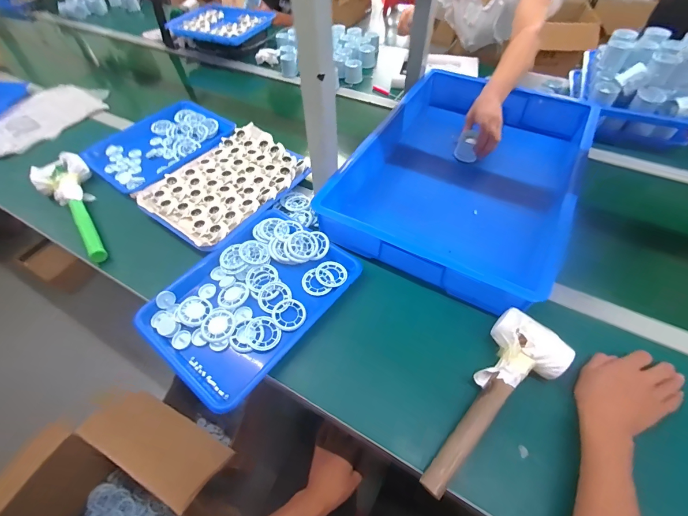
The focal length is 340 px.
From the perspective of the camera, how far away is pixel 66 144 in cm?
99.6

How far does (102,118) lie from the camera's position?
4.999 feet

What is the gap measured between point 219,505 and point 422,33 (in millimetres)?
1328

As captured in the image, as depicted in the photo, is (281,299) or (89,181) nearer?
(281,299)

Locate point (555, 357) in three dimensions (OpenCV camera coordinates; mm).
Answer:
(294, 139, 480)

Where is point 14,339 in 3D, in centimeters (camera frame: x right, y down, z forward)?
(-161.7, 40.0, 162.5)

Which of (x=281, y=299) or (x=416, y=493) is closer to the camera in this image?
(x=281, y=299)

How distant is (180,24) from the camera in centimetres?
121.9

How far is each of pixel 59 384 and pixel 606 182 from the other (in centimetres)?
280.5

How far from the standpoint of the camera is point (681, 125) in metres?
0.794

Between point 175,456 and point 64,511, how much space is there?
38.4cm

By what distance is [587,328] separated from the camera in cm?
86.2

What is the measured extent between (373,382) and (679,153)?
97.6 centimetres

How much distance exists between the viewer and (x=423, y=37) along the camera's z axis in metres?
0.811

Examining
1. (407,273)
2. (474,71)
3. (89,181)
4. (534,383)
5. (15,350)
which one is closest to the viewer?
(534,383)

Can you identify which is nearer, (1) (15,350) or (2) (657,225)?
(2) (657,225)

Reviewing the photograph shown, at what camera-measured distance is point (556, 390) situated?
0.502 meters

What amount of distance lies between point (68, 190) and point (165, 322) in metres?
0.459

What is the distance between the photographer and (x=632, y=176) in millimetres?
1446

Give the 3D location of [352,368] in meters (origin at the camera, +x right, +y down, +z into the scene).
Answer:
(0.013, 0.183, 0.564)

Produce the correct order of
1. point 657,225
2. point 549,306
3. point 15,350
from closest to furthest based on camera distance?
1. point 549,306
2. point 657,225
3. point 15,350

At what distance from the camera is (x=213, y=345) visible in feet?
1.812

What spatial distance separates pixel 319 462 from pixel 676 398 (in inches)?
21.26
